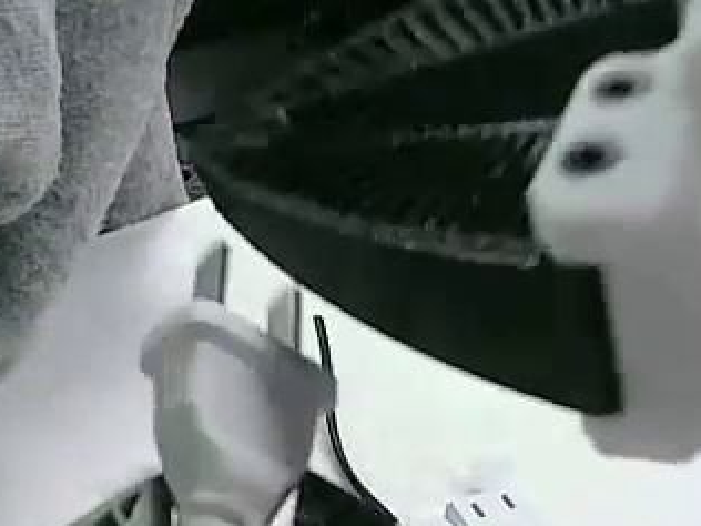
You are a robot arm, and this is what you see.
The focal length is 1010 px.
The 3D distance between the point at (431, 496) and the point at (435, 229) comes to 270 mm.
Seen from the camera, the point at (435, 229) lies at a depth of 100 mm.
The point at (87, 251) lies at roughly 465 mm from the camera.
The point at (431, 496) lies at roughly 355 mm from the camera.
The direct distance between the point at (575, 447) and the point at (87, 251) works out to 233 mm.
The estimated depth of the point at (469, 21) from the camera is 131 mm.
